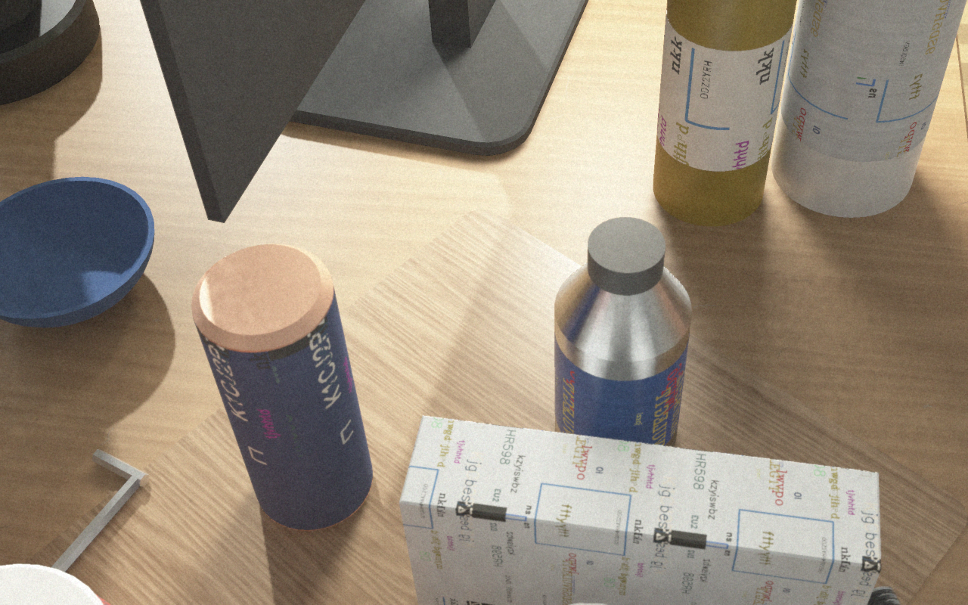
Please identify which of the hex key located at 108,510 and the can located at 286,383 is nearest the camera.
can
Please identify which of the surface at 616,152 and the box located at 629,522 is nearest the camera.
box located at 629,522
Please identify which of the surface at 495,207 and the bottle located at 622,339 is nearest the camera.
bottle located at 622,339
Please identify which of the surface at 782,150 and the surface at 452,532 is nearest the camera.
surface at 452,532
Please identify which of the surface at 165,518 and the surface at 724,554 is nearest the camera.
surface at 724,554
